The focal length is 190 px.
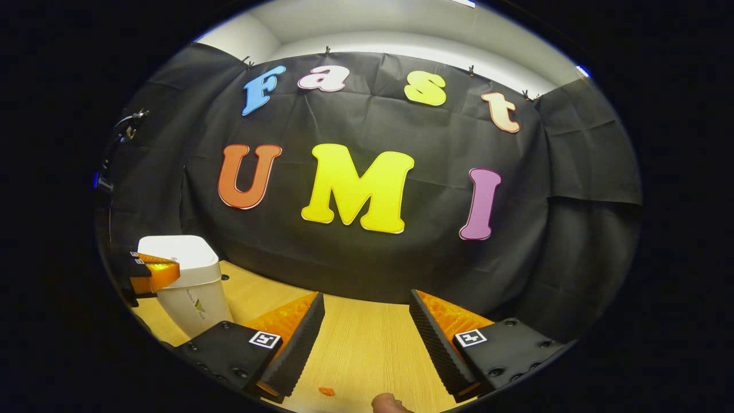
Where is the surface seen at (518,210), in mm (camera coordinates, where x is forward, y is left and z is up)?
(588, -629, 8)

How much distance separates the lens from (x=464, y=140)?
0.626m

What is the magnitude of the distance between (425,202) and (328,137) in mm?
448

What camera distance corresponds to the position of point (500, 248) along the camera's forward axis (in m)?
0.602

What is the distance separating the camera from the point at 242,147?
2.102 ft

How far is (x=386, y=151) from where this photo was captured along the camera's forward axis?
63.2cm

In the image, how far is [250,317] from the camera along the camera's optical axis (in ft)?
1.274

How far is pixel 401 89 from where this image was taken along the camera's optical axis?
2.217ft

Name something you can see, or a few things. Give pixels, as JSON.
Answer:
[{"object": "small orange scrap", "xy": [327, 390]}, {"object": "bin", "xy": [191, 287]}]

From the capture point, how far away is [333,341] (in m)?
0.394

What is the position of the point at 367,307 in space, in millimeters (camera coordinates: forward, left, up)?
(613, 3, -411)

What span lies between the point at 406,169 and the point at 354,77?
59.3cm

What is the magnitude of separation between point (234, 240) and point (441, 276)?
87.1 centimetres

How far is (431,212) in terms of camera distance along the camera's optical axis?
61.5cm

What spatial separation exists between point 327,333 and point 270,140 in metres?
0.828
